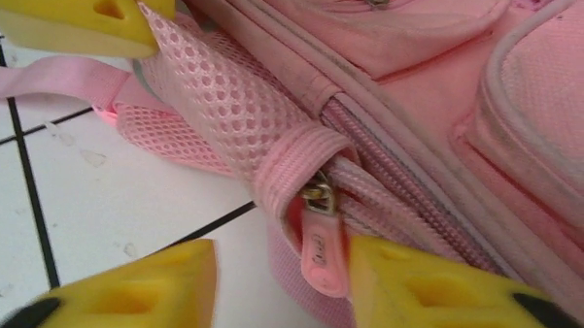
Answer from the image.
Centering the claw on the backpack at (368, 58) means moving it three centimetres right and three centimetres up.
Projected onto the approach axis, the distance from the fingertips to the backpack comes to seven centimetres.
